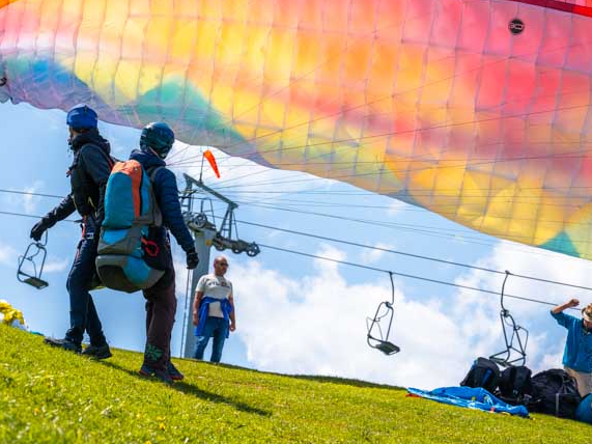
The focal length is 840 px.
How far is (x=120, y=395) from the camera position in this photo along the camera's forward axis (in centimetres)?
573

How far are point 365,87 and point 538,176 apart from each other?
111 inches

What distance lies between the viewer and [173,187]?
24.0ft

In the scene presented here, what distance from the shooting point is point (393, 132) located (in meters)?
12.3

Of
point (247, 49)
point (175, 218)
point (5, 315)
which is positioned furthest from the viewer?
point (247, 49)

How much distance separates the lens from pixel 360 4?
11.9m

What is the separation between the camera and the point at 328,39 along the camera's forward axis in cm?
1205

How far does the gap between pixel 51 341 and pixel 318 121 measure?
5.98m

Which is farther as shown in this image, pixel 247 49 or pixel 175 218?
pixel 247 49

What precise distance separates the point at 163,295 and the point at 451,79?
6124mm

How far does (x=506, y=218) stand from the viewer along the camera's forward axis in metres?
12.8

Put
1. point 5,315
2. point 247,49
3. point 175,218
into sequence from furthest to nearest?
point 247,49 → point 5,315 → point 175,218

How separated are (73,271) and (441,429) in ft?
13.0

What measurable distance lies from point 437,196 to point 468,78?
1.93m

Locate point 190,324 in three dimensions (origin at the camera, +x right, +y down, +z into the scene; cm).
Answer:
(-238, 230, 1880)

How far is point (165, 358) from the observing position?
24.6 ft

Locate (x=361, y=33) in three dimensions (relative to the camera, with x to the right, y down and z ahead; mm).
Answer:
(924, -2659, 11934)

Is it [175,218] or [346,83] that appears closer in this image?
[175,218]

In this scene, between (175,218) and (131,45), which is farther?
(131,45)

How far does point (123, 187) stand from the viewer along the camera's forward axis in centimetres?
693

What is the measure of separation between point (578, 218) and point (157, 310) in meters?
7.45

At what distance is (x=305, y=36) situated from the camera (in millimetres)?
12107

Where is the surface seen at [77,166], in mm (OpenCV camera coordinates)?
(-2021, -511, 7759)
